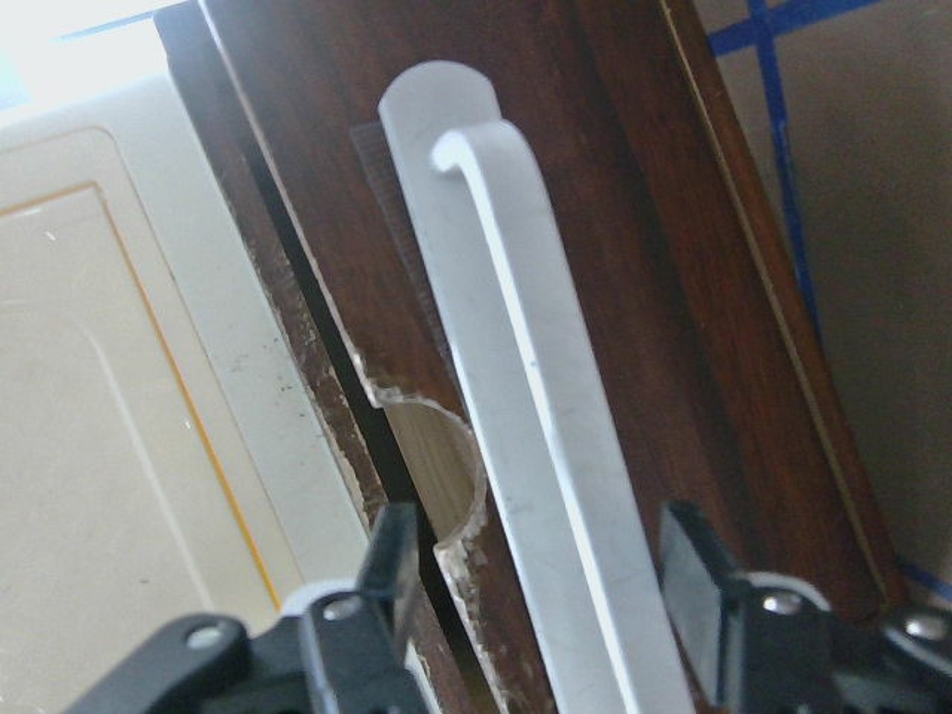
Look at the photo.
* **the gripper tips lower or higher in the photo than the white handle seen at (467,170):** Lower
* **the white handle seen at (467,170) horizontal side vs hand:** Left
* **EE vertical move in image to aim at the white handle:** Up
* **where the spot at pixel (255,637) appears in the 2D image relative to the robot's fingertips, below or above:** Below
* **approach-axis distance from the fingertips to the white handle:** 0.5 cm
